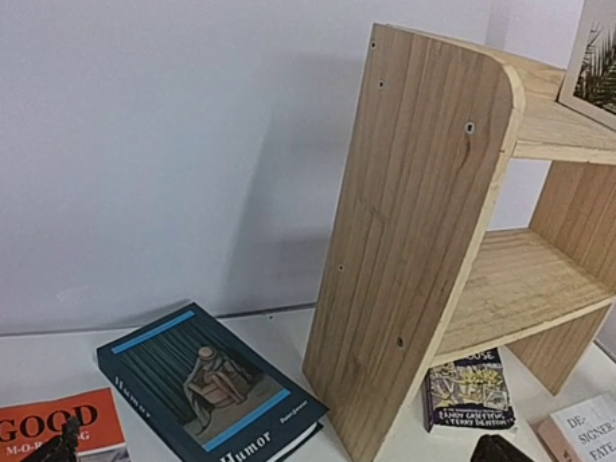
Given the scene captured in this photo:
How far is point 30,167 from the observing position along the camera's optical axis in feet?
1.656

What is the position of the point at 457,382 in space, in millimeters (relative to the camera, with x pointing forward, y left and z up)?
(647, -230, -228)

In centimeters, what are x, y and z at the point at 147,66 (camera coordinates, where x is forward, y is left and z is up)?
(51.1, 19.4, 20.2)

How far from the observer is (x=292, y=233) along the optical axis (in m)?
0.732

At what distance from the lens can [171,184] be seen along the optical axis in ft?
1.979

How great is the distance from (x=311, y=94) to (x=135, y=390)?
18.08 inches

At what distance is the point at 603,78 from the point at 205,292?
671 millimetres

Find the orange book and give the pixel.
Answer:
(8, 454)

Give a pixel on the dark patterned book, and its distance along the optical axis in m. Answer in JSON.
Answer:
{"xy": [471, 396], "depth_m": 0.622}

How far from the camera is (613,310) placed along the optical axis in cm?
80.9

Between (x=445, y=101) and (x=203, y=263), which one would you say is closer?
(x=445, y=101)

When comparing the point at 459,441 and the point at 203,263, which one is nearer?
the point at 459,441

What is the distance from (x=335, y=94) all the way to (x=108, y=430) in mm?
535

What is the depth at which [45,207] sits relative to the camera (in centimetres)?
53.8

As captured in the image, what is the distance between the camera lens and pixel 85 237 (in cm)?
58.4

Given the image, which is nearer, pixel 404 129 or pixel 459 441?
pixel 404 129

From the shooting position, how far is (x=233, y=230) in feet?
2.235

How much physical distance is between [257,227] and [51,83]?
0.366 metres

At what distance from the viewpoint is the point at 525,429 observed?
0.601 meters
